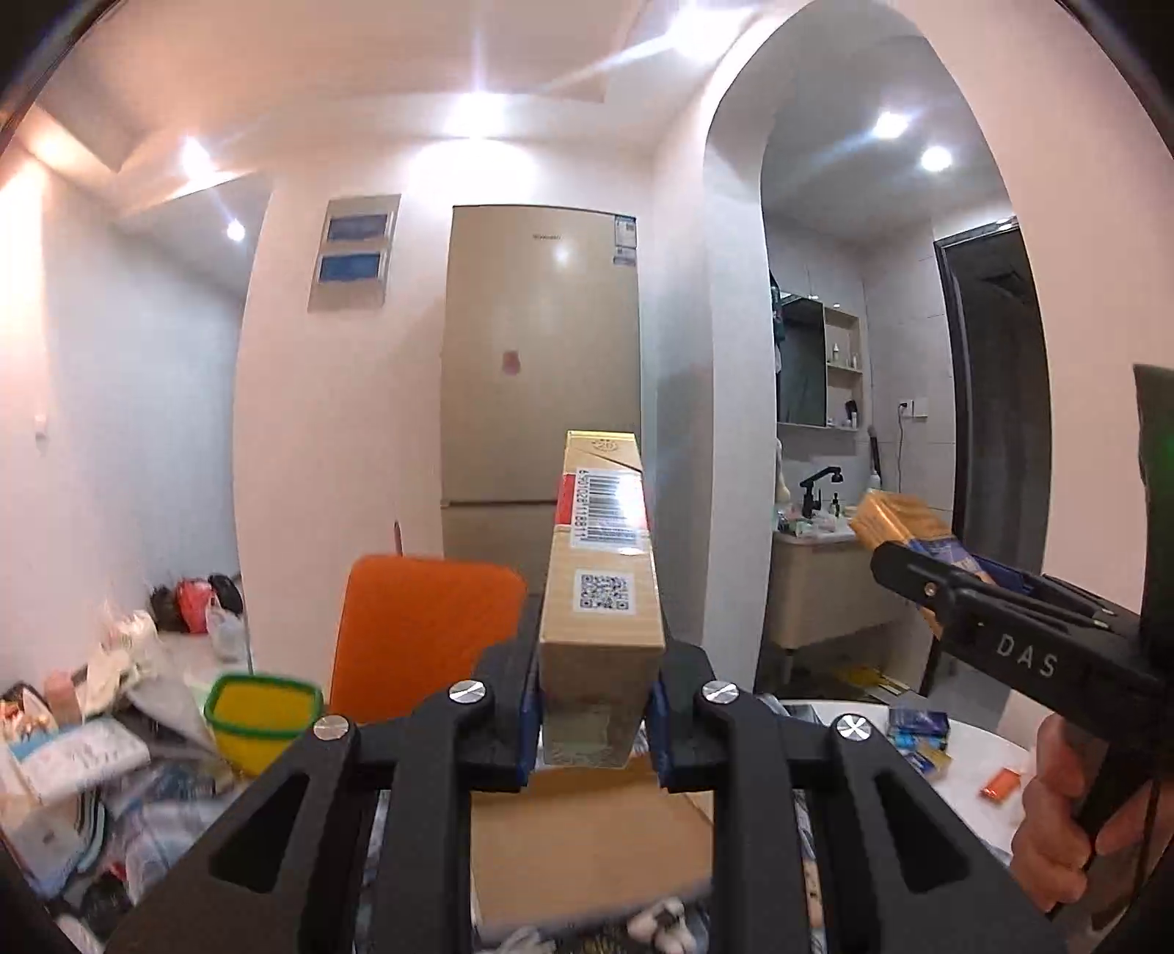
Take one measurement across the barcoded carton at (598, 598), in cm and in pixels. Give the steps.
Physical size ~ 2.1 cm
Opposite edges: (545, 597), (659, 601)
Size in the image = sqrt((659 - 545)**2 + (601 - 597)**2) = 114 px
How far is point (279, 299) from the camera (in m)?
1.329
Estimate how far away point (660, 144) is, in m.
1.476
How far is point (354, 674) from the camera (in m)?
0.667
